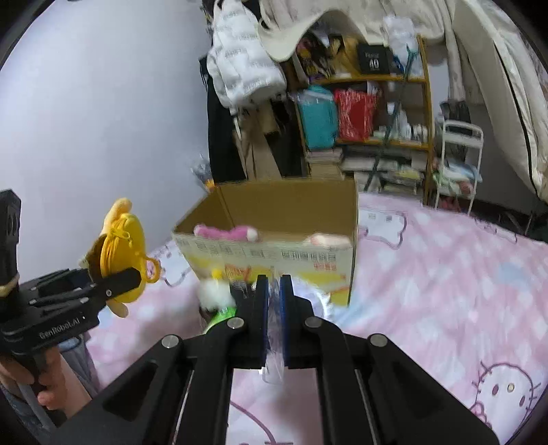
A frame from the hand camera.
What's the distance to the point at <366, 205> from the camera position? 17.3 inches.
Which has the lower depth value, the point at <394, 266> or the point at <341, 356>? The point at <341, 356>.
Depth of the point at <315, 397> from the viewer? 6.6 inches.
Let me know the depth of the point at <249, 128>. 41.5 inches.
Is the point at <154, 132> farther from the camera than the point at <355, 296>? Yes.
